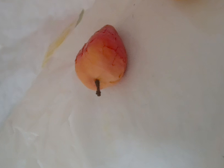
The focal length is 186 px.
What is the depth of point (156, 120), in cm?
16.2
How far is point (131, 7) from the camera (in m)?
0.21
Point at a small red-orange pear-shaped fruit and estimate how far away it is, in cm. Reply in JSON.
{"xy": [101, 58], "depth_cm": 17.5}
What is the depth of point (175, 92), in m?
0.15
